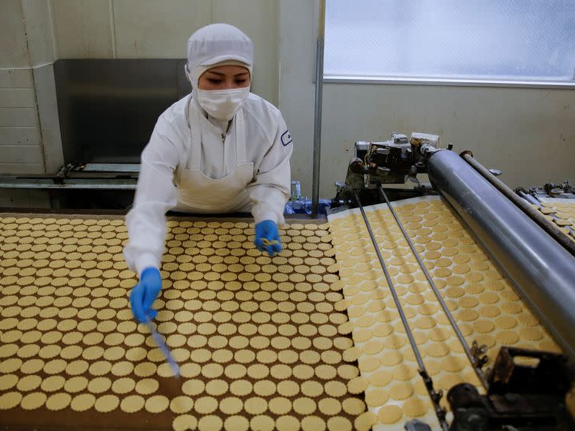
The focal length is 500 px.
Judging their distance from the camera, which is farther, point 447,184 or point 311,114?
point 311,114

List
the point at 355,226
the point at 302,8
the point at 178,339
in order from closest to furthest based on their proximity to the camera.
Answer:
the point at 178,339 < the point at 355,226 < the point at 302,8

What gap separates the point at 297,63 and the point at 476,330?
111 inches

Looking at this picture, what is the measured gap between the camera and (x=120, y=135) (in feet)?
13.5

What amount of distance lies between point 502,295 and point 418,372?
50 cm

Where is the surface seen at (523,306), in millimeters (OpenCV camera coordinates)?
(767, 298, 1613)

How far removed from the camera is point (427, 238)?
2.06 meters

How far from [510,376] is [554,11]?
389 cm

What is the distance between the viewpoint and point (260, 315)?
5.36 ft

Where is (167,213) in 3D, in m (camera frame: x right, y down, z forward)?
(-0.56, -0.01, 2.31)

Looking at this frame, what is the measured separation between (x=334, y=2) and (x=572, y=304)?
333 cm

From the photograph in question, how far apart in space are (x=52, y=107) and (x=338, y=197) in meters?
2.58

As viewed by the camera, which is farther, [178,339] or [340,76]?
[340,76]

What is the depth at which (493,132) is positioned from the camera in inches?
161

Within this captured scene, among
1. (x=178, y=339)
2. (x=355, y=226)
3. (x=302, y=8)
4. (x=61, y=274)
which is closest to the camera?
(x=178, y=339)

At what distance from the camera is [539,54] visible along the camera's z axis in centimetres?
407

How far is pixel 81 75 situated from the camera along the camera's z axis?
155 inches

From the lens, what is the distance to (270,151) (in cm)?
214

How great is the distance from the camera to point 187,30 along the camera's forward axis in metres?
3.85

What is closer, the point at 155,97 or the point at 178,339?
the point at 178,339

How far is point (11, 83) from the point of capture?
139 inches

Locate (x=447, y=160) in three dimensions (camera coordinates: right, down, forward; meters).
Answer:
(0.69, -0.23, 2.13)

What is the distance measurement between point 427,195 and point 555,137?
92.6 inches
